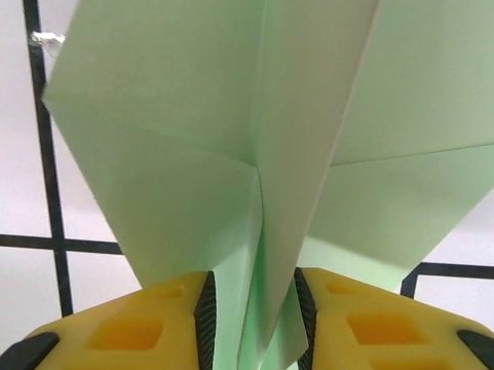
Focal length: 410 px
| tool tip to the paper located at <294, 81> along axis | 12 millimeters. |
